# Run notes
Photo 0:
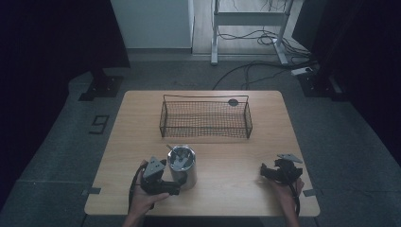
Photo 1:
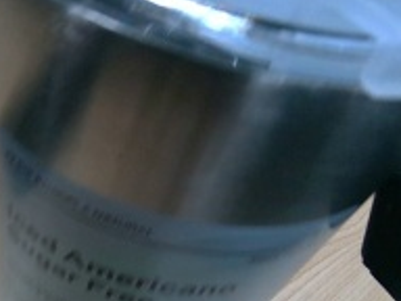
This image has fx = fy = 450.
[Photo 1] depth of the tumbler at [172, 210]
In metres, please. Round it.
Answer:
Roughly 0.06 m
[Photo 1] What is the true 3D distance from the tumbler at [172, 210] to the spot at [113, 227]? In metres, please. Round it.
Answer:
Roughly 0.01 m
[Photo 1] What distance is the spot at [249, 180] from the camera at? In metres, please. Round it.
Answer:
Roughly 0.06 m
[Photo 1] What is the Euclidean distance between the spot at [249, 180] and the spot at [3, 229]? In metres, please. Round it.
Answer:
Roughly 0.05 m
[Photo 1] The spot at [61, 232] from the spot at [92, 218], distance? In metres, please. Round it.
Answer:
Roughly 0.01 m
